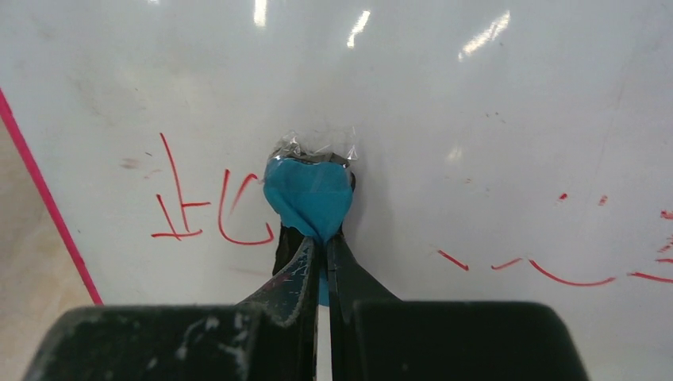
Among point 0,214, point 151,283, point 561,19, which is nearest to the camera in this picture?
point 561,19

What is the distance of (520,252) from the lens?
14.8cm

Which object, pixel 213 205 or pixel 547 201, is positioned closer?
pixel 547 201

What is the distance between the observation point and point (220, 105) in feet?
0.455

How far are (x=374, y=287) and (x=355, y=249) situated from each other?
0.249ft

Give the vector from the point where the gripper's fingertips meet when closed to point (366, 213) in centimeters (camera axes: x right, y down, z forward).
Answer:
(1.7, -1.2, 0.3)

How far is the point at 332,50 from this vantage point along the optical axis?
0.397 feet

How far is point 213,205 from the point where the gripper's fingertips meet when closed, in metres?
0.059

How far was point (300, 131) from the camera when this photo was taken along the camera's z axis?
0.454ft

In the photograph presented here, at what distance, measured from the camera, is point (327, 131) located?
0.136 m

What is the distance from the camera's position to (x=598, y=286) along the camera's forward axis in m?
0.149

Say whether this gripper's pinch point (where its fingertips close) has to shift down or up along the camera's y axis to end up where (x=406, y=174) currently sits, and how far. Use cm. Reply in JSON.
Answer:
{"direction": "up", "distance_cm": 2.8}

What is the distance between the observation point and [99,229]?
18.6 centimetres

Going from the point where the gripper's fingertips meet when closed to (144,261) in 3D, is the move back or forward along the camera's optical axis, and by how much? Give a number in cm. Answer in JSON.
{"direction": "forward", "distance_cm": 4.5}

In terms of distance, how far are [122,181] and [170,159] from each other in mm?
32

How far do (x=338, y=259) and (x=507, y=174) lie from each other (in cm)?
7.5

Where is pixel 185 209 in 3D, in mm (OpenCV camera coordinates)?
(-75, 8, 169)

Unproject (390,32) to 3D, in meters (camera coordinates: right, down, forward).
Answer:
(0.018, -0.054, 0.115)

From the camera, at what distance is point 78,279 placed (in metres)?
0.295

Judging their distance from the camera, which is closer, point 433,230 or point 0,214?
point 433,230

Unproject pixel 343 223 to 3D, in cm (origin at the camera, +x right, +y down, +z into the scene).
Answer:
(0.3, 1.4, 15.7)

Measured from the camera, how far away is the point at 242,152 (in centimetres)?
14.8

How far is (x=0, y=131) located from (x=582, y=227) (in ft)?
1.713

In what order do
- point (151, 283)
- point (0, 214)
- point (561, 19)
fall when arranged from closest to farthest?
point (561, 19) → point (151, 283) → point (0, 214)

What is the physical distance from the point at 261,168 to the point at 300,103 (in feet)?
0.115

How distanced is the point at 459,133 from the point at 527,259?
0.218 feet

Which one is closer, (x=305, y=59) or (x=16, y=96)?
(x=305, y=59)
